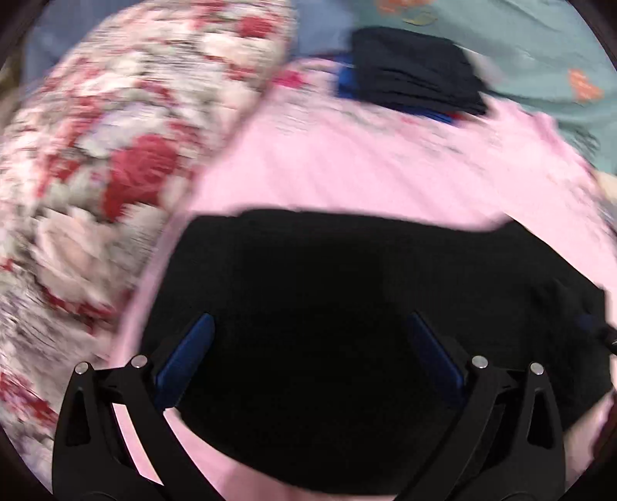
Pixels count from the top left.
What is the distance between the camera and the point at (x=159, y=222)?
16.7 cm

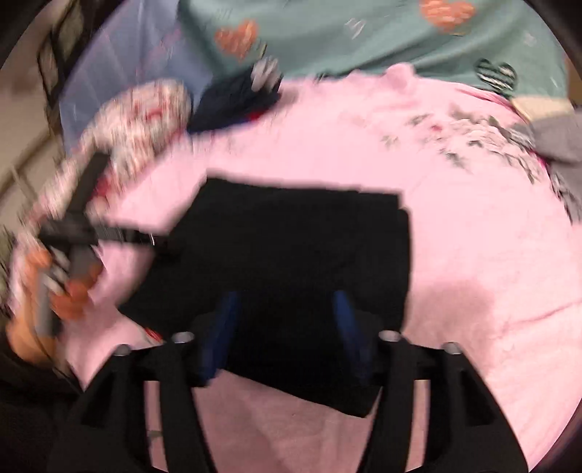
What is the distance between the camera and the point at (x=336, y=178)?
27.0 cm

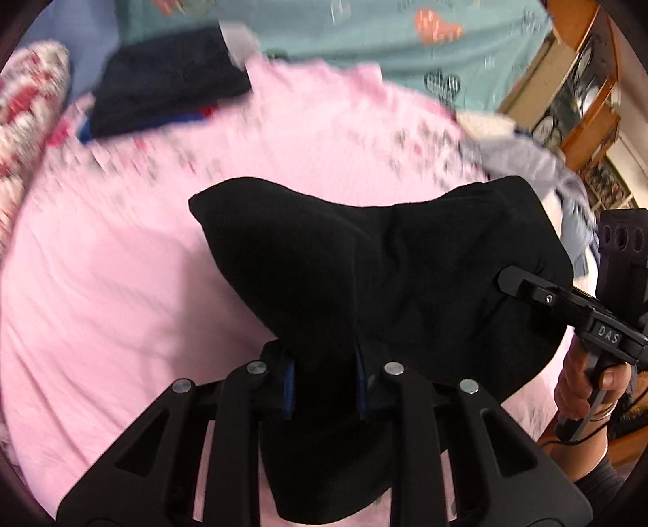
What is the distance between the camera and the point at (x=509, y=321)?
14.3 cm

